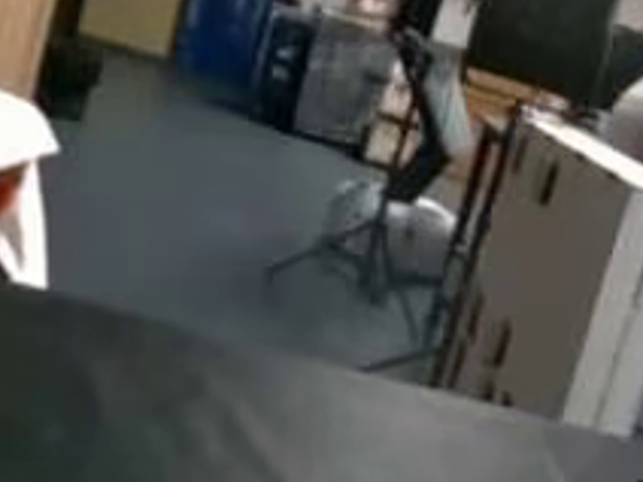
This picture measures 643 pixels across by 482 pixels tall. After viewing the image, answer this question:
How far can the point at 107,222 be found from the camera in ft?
11.768

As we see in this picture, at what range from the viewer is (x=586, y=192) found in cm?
147.0

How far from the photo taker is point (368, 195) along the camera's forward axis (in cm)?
411.6

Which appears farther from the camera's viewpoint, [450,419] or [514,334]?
[514,334]

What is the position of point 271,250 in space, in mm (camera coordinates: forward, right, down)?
(3802, -177, 36)

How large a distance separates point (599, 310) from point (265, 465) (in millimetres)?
941

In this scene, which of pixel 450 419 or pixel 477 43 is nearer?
pixel 450 419

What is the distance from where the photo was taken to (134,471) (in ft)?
1.499

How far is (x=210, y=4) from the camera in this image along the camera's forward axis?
694.2 cm

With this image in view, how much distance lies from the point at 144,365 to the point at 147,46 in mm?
6776

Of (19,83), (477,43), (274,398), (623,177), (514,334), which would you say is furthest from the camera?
(19,83)

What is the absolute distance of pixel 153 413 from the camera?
51.1 centimetres

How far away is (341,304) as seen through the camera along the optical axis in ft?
11.138

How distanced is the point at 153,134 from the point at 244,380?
468.8cm

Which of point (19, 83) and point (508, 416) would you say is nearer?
point (508, 416)

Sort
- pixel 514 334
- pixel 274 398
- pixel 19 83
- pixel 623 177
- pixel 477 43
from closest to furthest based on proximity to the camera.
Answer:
pixel 274 398 → pixel 623 177 → pixel 514 334 → pixel 477 43 → pixel 19 83

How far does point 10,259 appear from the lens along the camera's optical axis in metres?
1.215

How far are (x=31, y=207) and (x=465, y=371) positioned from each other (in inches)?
40.20

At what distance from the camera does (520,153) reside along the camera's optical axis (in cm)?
189.4

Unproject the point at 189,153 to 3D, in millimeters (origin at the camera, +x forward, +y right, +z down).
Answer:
(5015, -633, -430)

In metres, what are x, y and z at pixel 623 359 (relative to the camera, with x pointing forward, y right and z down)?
(1.357, 0.424, 0.165)

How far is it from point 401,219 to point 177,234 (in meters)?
0.843

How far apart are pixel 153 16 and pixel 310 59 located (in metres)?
1.351
